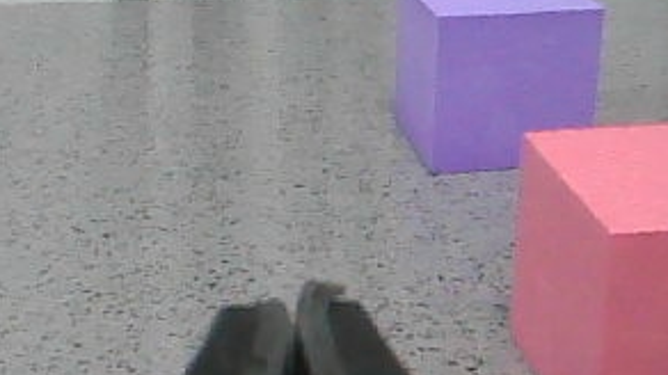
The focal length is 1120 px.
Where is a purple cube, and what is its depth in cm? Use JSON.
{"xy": [497, 46], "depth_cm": 39.3}
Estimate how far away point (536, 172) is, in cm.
27.8
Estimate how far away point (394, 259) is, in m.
0.346
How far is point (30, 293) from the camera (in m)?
0.329
